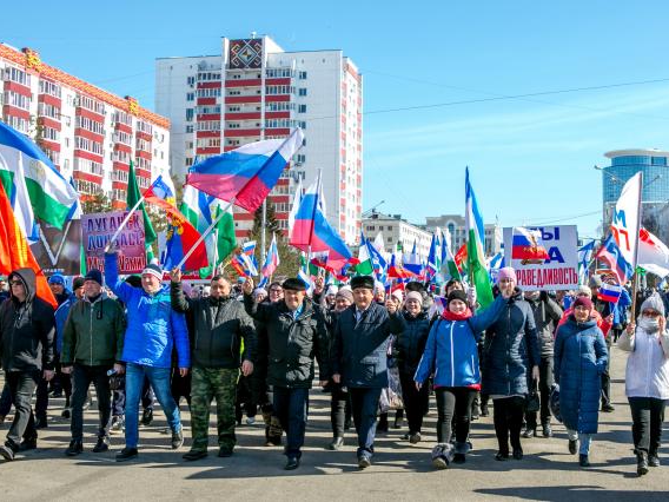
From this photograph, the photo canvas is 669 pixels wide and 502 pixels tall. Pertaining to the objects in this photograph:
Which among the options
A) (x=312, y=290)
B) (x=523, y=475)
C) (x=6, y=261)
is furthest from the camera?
(x=312, y=290)

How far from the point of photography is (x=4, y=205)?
9.57 meters

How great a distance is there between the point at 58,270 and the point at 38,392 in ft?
8.05

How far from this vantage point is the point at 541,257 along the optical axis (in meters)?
11.1

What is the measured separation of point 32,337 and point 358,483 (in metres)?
3.82

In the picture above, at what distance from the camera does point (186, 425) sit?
10.7m

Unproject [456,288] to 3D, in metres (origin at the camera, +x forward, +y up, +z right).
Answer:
(9.88, -0.44, 1.45)

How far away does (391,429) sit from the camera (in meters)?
10.8

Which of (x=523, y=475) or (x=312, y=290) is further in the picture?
(x=312, y=290)

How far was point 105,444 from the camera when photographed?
8.93 m

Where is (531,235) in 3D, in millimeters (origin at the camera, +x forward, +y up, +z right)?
(11238, 214, 2659)

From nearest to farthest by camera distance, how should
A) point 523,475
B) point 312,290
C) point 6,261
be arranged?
1. point 523,475
2. point 6,261
3. point 312,290

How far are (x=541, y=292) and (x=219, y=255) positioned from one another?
7.05 m

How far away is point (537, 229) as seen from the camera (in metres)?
11.4

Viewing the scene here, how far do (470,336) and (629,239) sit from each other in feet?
8.78

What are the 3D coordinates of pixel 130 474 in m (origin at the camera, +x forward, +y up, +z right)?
(7.76, -2.08, -1.90)

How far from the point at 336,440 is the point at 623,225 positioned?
4.79 meters

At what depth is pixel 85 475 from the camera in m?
7.70

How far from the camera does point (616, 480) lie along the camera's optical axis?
7726 mm

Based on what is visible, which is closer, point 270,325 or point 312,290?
point 270,325

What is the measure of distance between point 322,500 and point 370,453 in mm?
1533

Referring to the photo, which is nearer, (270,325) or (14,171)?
(270,325)

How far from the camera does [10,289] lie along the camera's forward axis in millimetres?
8948
